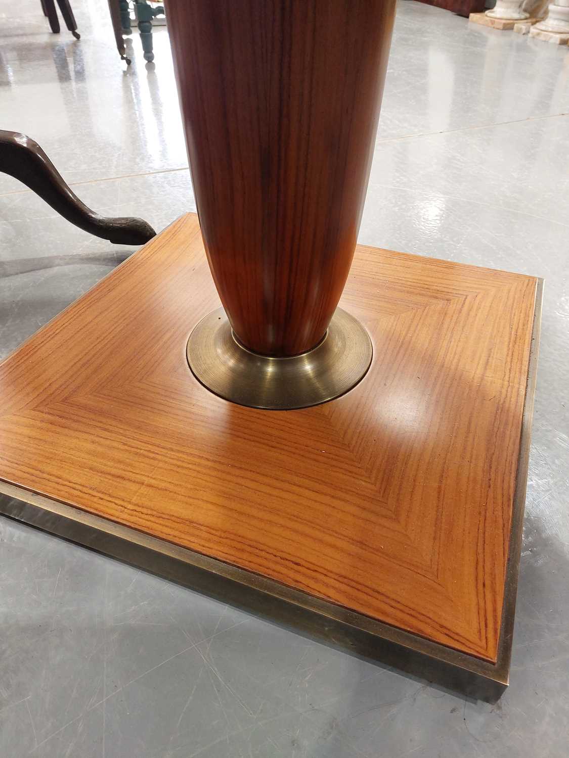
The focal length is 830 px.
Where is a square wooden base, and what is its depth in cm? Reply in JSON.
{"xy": [499, 21], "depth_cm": 311.8}
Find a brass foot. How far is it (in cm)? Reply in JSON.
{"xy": [279, 373], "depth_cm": 127.6}
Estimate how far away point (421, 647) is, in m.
1.069
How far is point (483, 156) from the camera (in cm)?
202.2
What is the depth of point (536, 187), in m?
1.868
